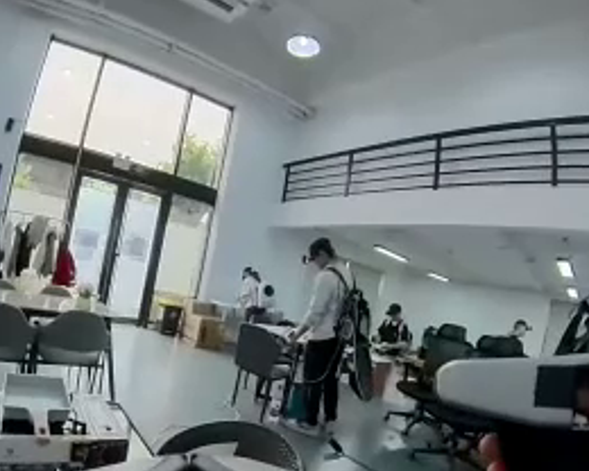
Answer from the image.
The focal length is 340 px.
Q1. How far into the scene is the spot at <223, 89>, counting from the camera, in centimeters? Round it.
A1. 625

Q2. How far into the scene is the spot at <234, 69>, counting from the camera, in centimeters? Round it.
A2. 588

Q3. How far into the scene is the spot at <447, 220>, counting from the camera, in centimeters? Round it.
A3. 455

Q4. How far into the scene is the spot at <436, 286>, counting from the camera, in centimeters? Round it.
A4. 783

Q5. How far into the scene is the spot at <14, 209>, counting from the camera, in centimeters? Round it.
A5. 384

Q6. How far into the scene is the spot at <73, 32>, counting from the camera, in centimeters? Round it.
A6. 443

